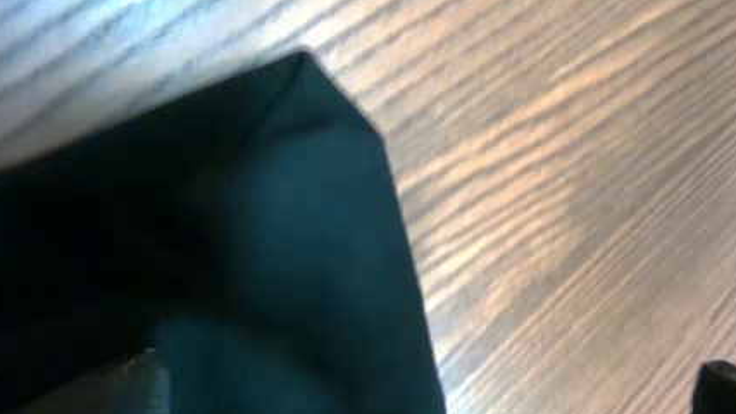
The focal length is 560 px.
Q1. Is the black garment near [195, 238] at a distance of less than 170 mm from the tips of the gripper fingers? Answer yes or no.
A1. Yes.

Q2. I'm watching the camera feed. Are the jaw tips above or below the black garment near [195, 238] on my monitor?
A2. Below.

